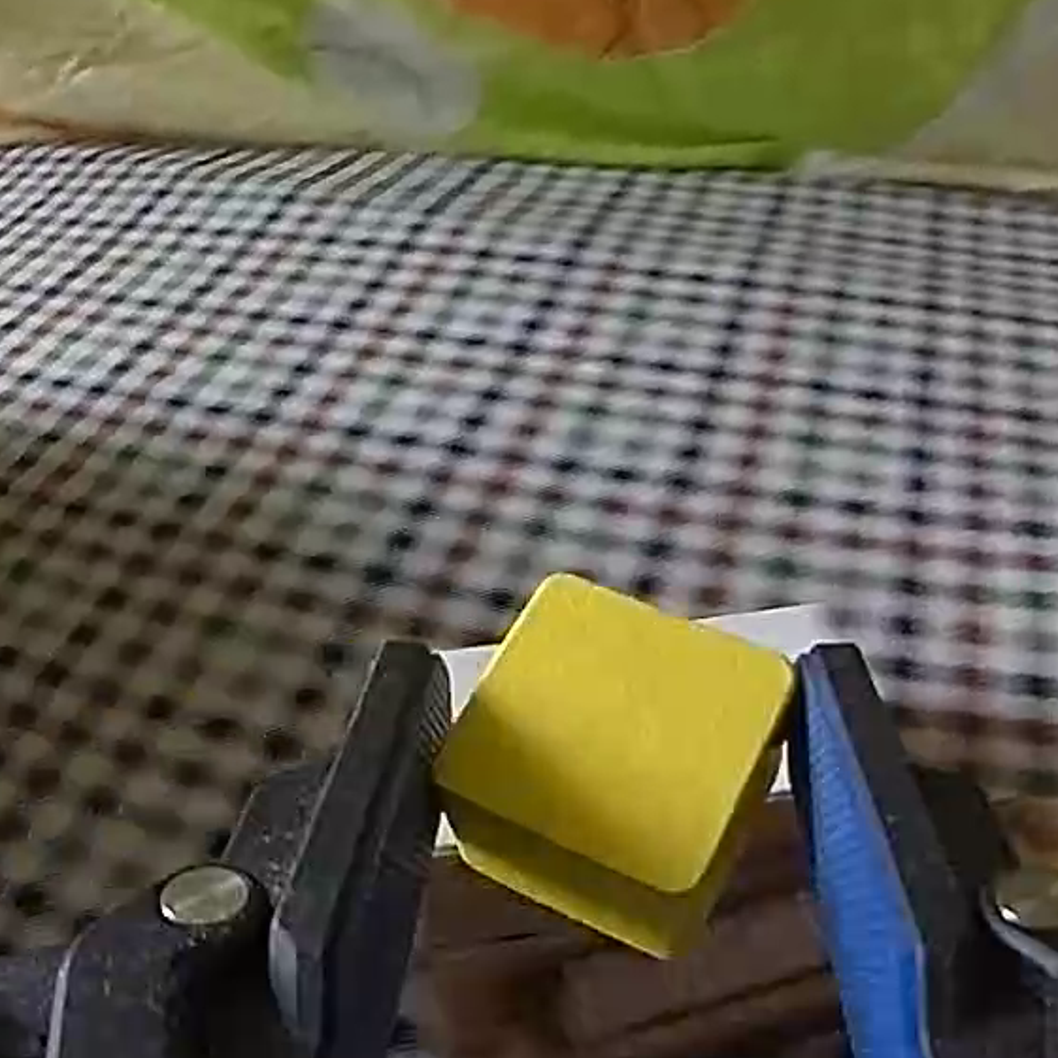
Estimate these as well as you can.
Input: Camera-to-yellow block at pixel (602, 768) range?
Output: ~10.5 cm
Input: need width of the yellow block at pixel (602, 768)
Output: ~2.9 cm
